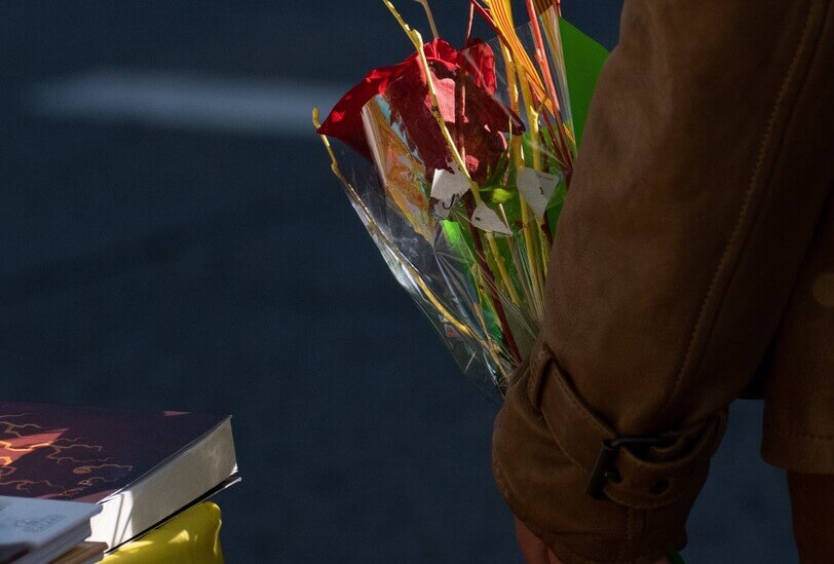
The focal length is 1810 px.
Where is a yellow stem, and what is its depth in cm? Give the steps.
Position in the image: (524, 204)
Edges: (505, 46), (538, 320)
Span in the image = √((538 - 505)² + (320 - 46)²) = 276 px
Real span ≈ 18.6 cm
Depth = focal length × real span / span in the image = 1810 × 18.6 / 276 = 122.0 cm
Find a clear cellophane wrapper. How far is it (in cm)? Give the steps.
Position in the image: (469, 229)
Edges: (457, 78), (488, 396)
Span in the image = √((488 - 457)² + (396 - 78)²) = 320 px
Real span ≈ 21.8 cm
Depth = focal length × real span / span in the image = 1810 × 21.8 / 320 = 123.3 cm
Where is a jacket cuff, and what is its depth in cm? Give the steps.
Position in the image: (571, 462)
Edges: (497, 419), (684, 524)
Span in the image = √((684 - 497)² + (524 - 419)²) = 214 px
Real span ≈ 13.4 cm
Depth = focal length × real span / span in the image = 1810 × 13.4 / 214 = 113.3 cm
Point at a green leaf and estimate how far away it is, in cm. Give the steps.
Position in the image: (580, 71)
Edges: (577, 29), (578, 146)
Span in the image = √((578 - 577)² + (146 - 29)²) = 117 px
Real span ≈ 7.8 cm
Depth = focal length × real span / span in the image = 1810 × 7.8 / 117 = 120.7 cm
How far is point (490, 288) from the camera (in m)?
1.23
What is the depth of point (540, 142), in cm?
121.0
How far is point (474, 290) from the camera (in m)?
1.25
